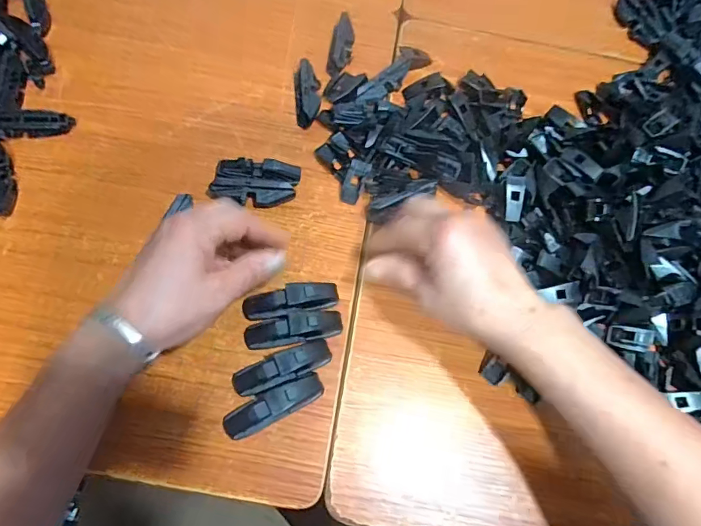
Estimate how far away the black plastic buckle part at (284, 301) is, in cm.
36.9
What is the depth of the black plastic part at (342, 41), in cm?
47.3
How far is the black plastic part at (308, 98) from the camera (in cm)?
45.1
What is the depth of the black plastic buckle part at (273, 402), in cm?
33.8
